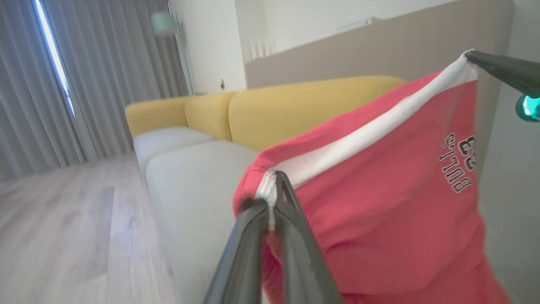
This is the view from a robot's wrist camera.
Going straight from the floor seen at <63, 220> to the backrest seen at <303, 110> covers 171 centimeters.
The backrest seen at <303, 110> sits 87 centimeters from the camera.
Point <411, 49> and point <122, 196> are 200 centimeters apart.
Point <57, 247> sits 107 centimeters from the camera.
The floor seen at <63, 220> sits 132 centimeters from the camera.
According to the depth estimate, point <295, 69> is 127 centimeters from the camera.
